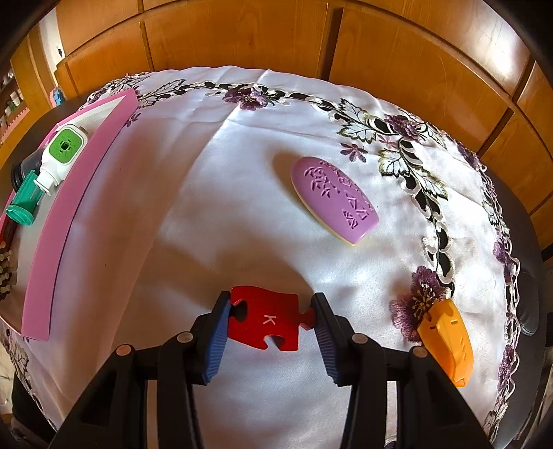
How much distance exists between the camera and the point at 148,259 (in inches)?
4.95

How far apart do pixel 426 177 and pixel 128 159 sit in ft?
1.02

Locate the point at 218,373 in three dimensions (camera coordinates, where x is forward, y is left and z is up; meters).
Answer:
(0.101, 0.030, -0.074)

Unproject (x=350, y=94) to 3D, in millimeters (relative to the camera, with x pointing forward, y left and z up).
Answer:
(241, -116, 216)

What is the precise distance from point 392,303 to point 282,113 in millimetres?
212

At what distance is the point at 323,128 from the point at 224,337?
0.688ft

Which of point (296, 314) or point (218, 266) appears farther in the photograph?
point (218, 266)

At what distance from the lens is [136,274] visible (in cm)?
12.0

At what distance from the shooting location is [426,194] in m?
0.17

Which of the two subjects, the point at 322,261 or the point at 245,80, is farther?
the point at 245,80

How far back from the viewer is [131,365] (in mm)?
56

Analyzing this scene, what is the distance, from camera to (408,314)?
12.1cm

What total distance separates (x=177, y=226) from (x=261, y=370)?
10.7 centimetres

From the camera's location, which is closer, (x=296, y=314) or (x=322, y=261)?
(x=296, y=314)

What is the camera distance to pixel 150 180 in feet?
0.50

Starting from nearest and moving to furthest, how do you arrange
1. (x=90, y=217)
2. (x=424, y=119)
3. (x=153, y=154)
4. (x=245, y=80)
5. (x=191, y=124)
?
1. (x=90, y=217)
2. (x=153, y=154)
3. (x=191, y=124)
4. (x=245, y=80)
5. (x=424, y=119)

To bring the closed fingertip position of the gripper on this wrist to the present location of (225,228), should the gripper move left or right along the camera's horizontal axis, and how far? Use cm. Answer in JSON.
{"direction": "left", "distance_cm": 3.2}

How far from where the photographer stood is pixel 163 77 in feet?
0.83

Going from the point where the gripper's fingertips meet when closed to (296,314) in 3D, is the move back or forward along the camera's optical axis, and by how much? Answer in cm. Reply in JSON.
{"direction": "back", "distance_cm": 2.2}

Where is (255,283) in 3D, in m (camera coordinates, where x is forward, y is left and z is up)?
(0.126, 0.010, -0.025)

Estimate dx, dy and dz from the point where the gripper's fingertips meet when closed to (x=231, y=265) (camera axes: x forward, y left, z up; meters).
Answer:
(0.001, 0.026, 0.022)

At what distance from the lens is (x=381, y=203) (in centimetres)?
16.0

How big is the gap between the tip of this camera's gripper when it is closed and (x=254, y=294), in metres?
0.02

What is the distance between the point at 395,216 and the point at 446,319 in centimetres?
9.4

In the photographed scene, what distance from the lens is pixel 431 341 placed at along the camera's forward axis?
0.332 feet

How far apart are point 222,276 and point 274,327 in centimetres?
4.6

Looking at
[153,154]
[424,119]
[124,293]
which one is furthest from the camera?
[424,119]
